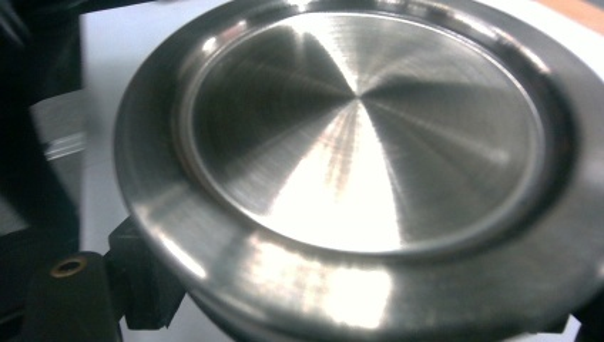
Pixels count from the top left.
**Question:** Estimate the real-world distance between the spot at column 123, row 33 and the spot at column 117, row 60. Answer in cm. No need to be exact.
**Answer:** 5 centimetres

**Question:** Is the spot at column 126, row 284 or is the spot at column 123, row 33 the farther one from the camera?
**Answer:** the spot at column 123, row 33

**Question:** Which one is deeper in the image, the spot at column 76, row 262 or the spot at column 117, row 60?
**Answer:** the spot at column 117, row 60

